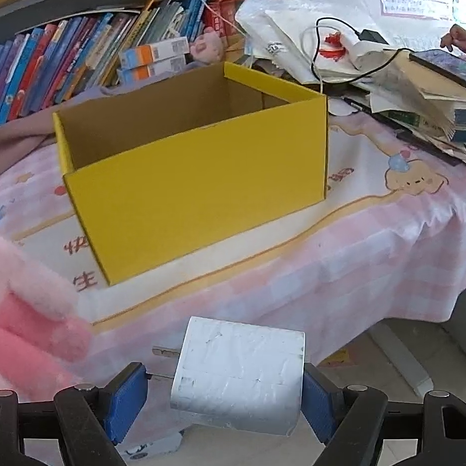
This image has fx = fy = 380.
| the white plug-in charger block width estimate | 4 centimetres. |
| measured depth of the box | 31 centimetres. |
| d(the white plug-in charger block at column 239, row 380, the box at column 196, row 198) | 22 centimetres. |
